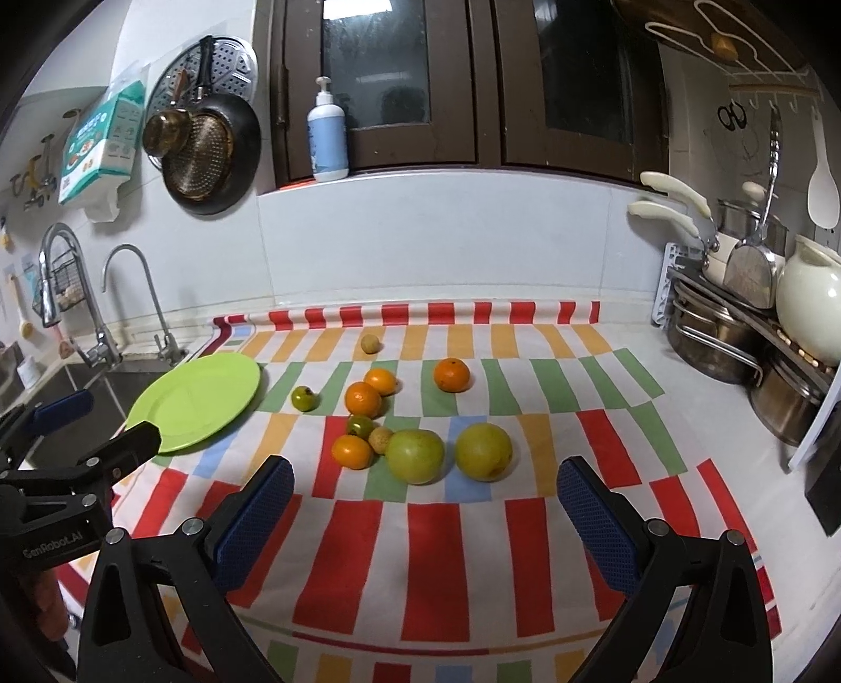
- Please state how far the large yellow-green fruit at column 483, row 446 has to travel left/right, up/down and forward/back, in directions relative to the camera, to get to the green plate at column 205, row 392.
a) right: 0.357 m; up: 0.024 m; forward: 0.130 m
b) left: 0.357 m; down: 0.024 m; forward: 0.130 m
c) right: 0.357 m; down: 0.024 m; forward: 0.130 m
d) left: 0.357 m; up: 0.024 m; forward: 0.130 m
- d
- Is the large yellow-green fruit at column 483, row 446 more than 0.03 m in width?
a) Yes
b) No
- a
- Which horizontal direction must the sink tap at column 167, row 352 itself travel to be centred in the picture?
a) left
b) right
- b
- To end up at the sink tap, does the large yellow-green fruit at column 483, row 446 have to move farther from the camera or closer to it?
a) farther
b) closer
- a
